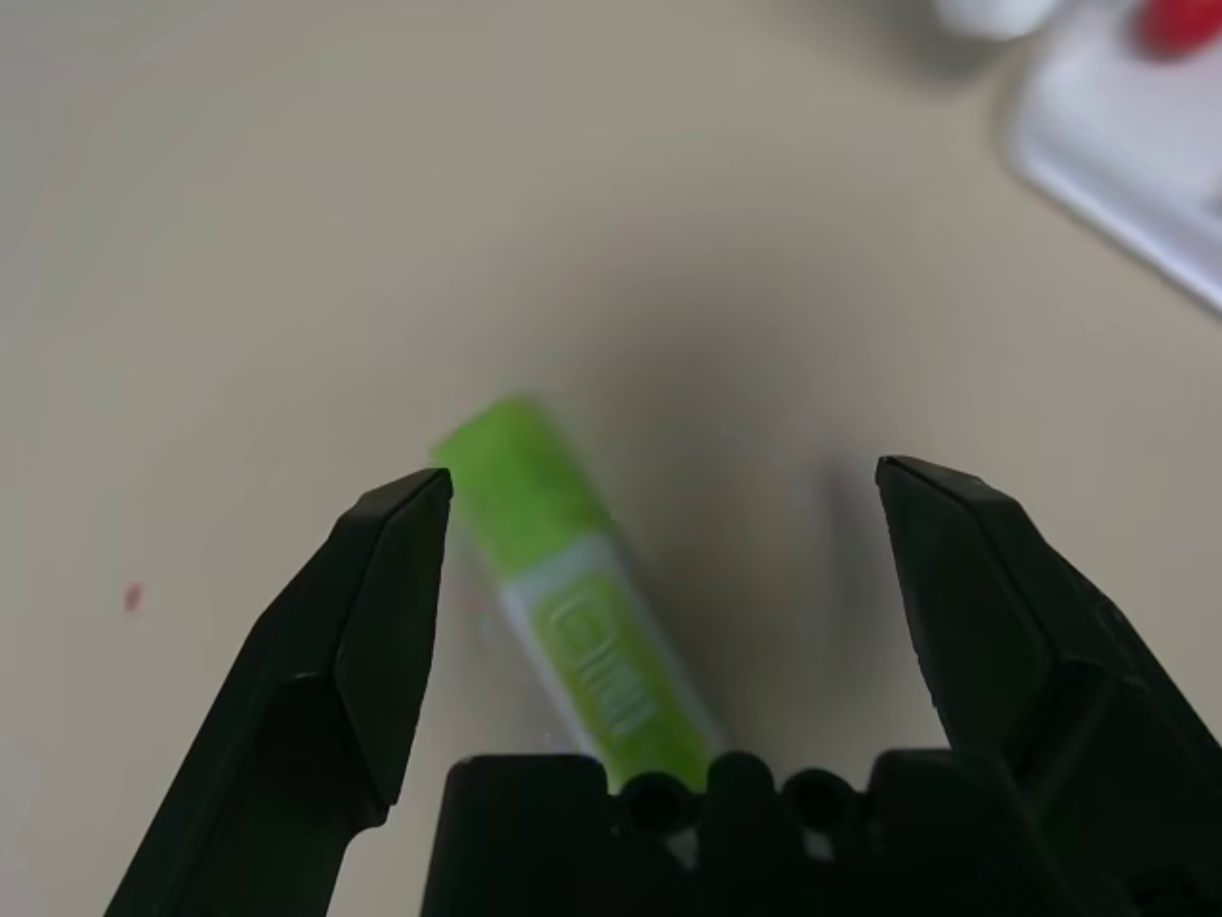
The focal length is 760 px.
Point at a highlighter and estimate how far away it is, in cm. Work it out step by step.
Location: (575, 591)
Edges: (518, 637), (632, 579)
Apparent size = √((632 - 518)² + (637 - 579)²) = 128 px
True size ≈ 2.5 cm
Distance from the camera = focal length · true size / apparent size = 760 · 2.5 / 128 = 14.8 cm
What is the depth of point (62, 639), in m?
0.18
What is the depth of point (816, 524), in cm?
15.2
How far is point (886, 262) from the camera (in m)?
0.16
